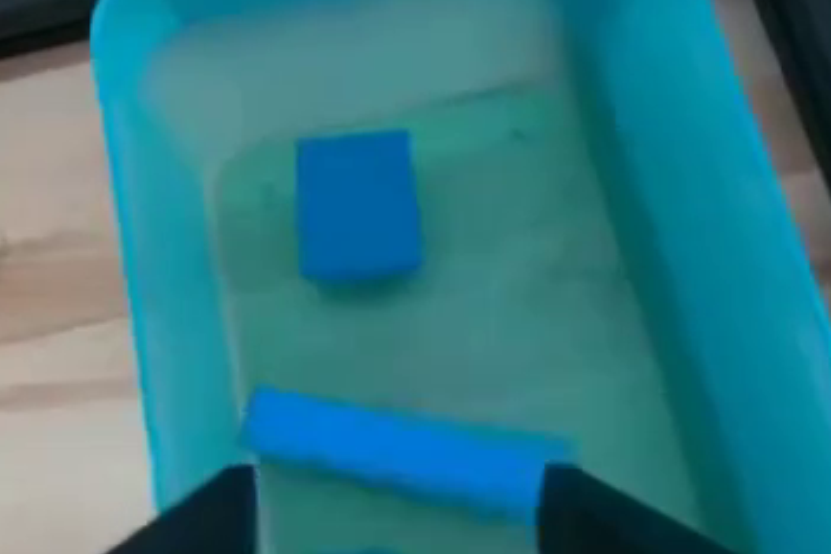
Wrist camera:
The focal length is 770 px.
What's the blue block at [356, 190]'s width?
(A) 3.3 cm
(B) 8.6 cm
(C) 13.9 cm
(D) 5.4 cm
(A) 3.3 cm
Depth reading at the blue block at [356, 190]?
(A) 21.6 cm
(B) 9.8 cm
(A) 21.6 cm
